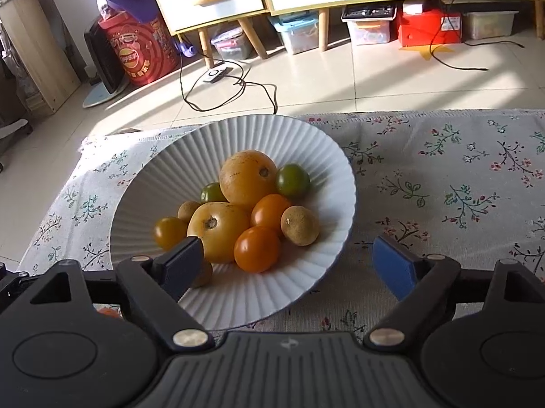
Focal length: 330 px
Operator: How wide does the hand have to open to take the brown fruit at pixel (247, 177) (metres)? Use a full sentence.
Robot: The width across the brown fruit at pixel (247, 177) works out to 0.048 m.
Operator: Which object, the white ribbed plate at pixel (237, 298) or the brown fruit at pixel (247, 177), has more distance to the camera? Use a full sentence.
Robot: Given the white ribbed plate at pixel (237, 298) and the brown fruit at pixel (247, 177), the farther one from the lens is the brown fruit.
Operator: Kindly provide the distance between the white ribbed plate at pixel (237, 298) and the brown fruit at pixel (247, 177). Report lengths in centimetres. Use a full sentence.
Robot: Measured point to point, the white ribbed plate at pixel (237, 298) and the brown fruit at pixel (247, 177) are 9.1 cm apart.
